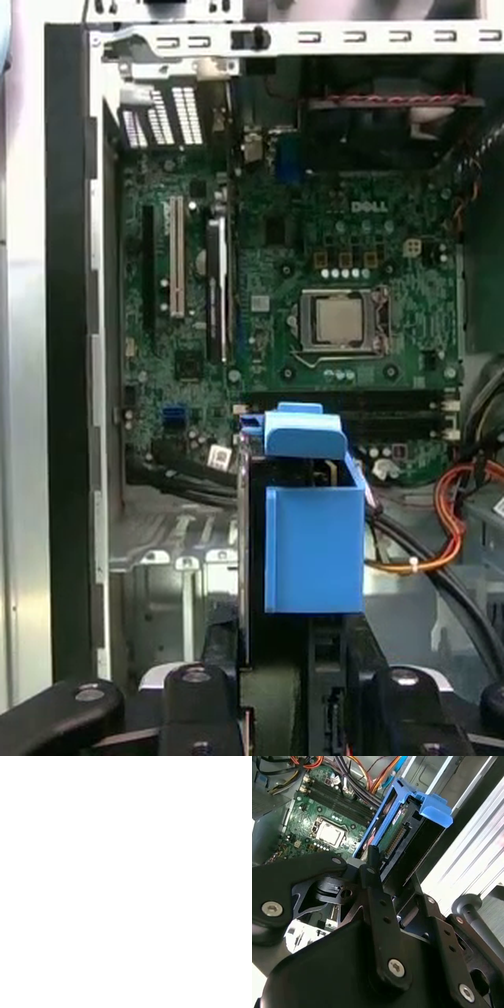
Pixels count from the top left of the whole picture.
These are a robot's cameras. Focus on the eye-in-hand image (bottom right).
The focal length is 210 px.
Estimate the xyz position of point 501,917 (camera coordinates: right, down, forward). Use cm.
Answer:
(102.3, 29.5, 173.4)

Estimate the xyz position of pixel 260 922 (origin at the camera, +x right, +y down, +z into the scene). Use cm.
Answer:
(-3.5, 1.2, 6.1)

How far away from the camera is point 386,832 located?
0.15m

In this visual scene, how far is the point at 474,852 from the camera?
489mm

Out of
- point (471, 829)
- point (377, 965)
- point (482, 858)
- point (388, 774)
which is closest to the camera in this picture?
point (377, 965)

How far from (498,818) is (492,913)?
1492 millimetres

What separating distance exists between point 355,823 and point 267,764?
0.19 m

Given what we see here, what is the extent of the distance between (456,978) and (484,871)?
0.51m

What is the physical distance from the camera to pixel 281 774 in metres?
0.38

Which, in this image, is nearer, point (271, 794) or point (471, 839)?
point (271, 794)

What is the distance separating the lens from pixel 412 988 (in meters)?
0.07

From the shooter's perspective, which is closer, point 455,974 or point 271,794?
point 455,974

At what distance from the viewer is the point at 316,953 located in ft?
0.21

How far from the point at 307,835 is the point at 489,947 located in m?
0.42

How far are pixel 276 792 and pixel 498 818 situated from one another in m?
0.46

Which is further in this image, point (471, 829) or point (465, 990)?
point (471, 829)

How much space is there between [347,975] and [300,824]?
16.74 inches

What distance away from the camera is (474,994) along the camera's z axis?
0.228 ft

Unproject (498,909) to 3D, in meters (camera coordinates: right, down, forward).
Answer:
(0.972, 0.218, 1.683)

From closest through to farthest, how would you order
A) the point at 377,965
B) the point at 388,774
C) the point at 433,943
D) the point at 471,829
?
the point at 377,965, the point at 433,943, the point at 388,774, the point at 471,829

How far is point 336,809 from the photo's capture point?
411mm

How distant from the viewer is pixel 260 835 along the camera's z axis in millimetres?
331

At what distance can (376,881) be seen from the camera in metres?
0.11
